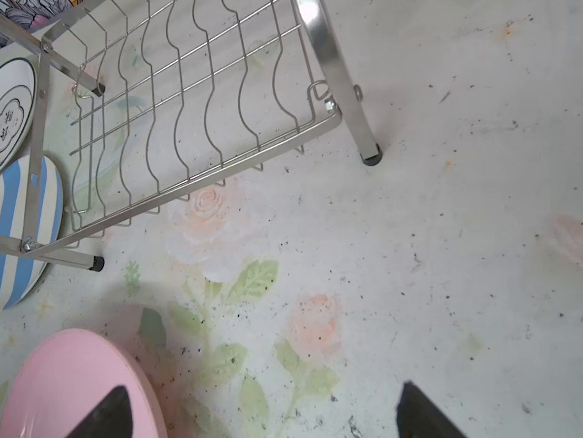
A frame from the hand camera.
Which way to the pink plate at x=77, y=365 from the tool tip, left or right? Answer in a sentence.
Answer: In this image, the pink plate sits on the gripper's left.
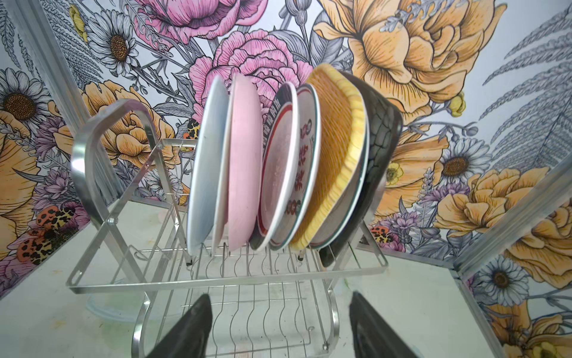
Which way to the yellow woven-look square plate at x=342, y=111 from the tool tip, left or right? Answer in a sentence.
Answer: In this image, the yellow woven-look square plate at x=342, y=111 sits on the gripper's right.
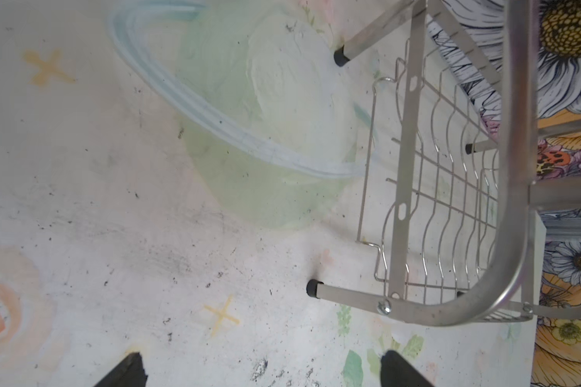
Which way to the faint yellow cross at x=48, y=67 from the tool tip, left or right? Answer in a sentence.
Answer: In this image, the faint yellow cross at x=48, y=67 sits on the gripper's left.
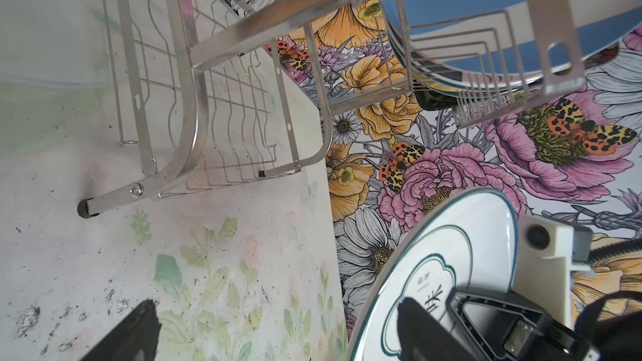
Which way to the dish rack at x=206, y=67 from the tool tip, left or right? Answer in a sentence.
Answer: In this image, the dish rack at x=206, y=67 sits on the gripper's left.
